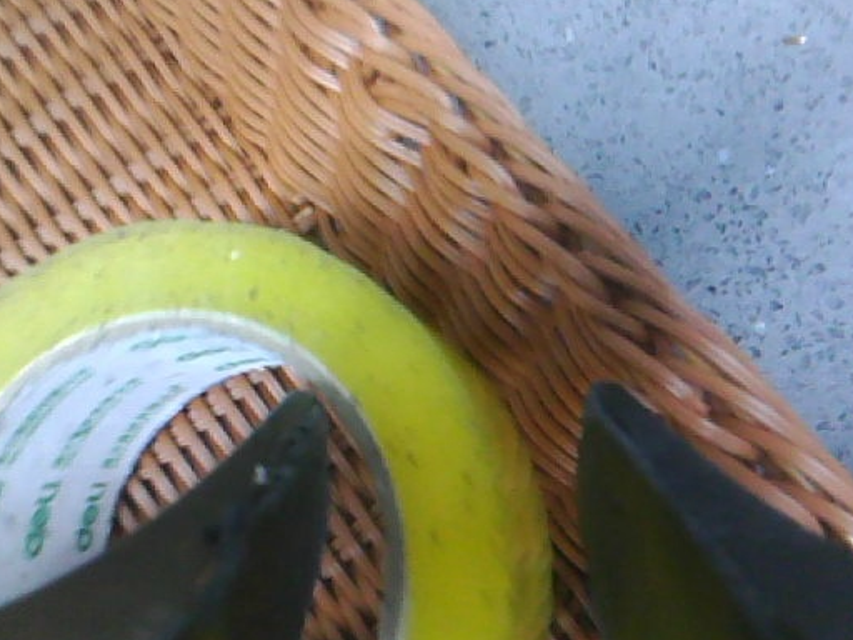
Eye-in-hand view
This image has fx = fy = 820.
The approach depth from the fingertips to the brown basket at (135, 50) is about 12.7 centimeters.
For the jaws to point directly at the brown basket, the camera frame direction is up.
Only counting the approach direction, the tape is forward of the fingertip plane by 2.4 centimeters.
